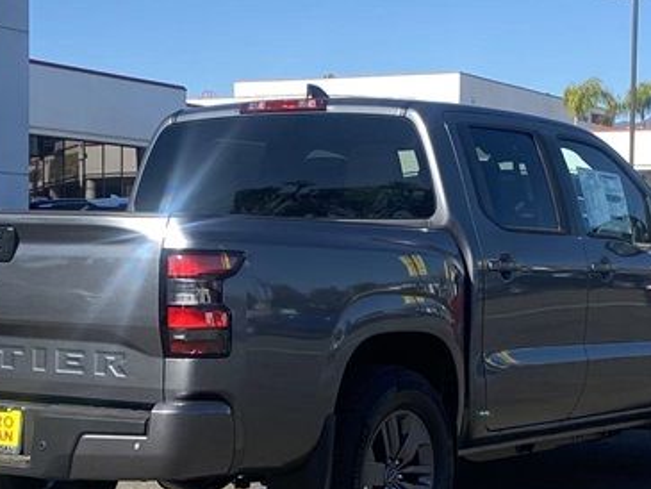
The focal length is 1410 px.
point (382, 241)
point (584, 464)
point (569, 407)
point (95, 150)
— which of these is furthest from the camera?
point (95, 150)

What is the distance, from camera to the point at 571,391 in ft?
22.1

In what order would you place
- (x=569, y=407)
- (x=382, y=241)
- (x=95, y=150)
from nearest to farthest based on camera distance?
(x=382, y=241) → (x=569, y=407) → (x=95, y=150)

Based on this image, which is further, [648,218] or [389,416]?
[648,218]

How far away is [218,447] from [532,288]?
215 centimetres

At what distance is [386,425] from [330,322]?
2.13 feet

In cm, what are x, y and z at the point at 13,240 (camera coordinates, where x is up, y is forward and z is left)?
(2, 514, 115)

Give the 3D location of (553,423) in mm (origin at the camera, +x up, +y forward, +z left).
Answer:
(-861, 6751, -1096)

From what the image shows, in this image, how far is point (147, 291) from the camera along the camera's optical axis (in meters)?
4.84

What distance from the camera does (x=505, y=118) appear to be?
688 cm

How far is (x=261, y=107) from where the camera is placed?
6.88 metres

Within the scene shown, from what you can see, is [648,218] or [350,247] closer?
[350,247]

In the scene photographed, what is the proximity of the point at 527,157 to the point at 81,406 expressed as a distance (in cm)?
285

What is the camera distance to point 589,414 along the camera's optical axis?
23.0ft

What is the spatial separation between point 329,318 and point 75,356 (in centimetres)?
96

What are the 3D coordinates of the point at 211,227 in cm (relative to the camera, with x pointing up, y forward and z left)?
(6, 493, 40)

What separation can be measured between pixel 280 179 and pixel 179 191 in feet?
2.13

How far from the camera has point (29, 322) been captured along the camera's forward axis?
5078 mm

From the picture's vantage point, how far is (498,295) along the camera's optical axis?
629 cm

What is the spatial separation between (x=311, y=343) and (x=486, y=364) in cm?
127

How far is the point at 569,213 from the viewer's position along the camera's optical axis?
23.0 feet

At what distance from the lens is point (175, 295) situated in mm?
4832

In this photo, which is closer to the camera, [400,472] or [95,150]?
[400,472]
